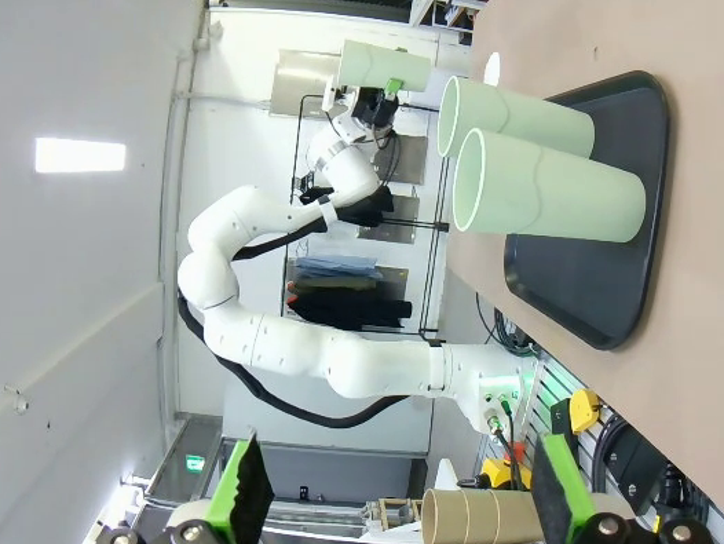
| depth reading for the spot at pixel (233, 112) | 4.19 m |
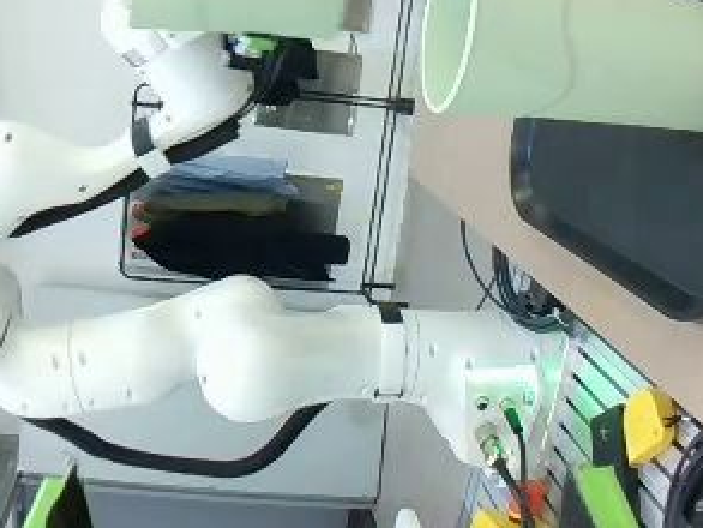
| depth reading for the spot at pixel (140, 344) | 0.92 m |
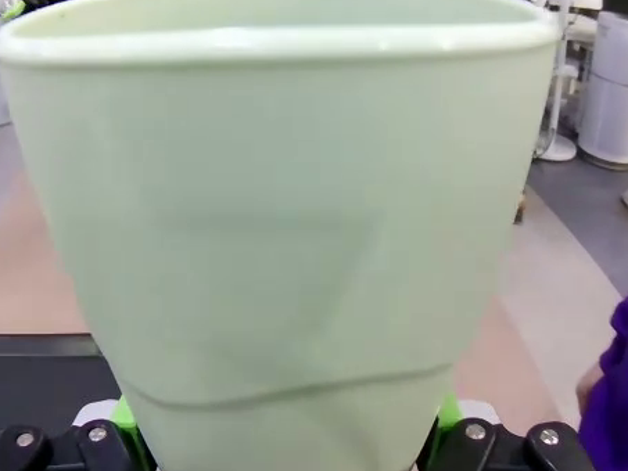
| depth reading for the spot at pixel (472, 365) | 0.36 m |
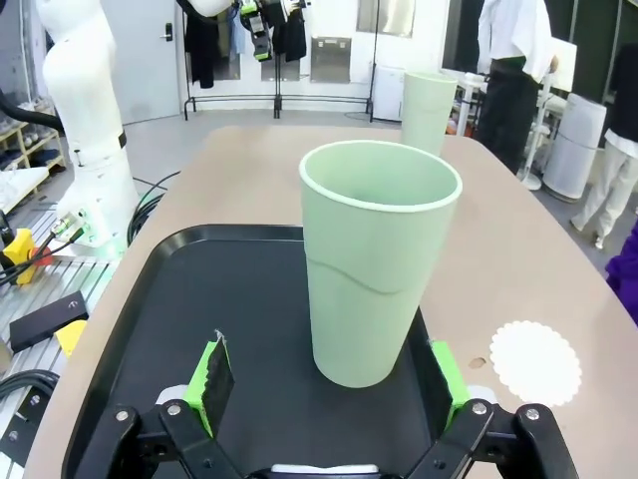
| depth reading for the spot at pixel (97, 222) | 0.57 m |
